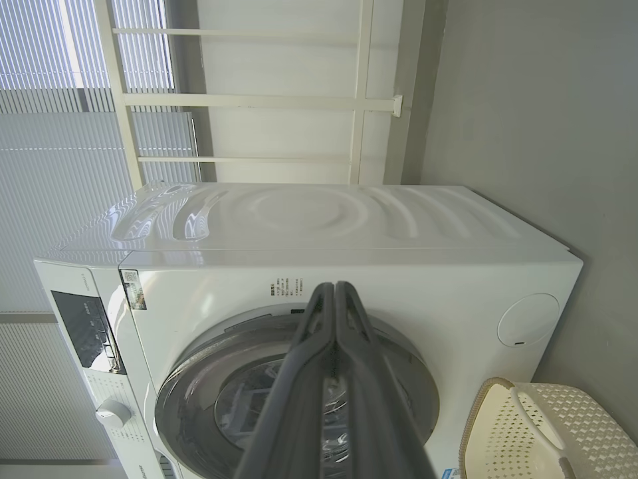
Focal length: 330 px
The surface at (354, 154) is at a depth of 1164mm.
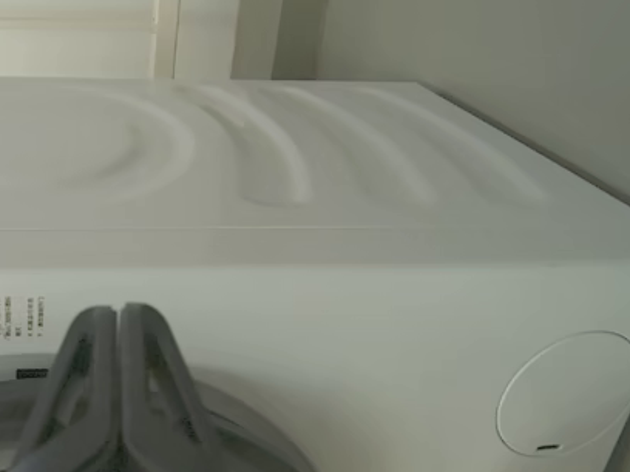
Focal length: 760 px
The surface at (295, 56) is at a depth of 1164mm.
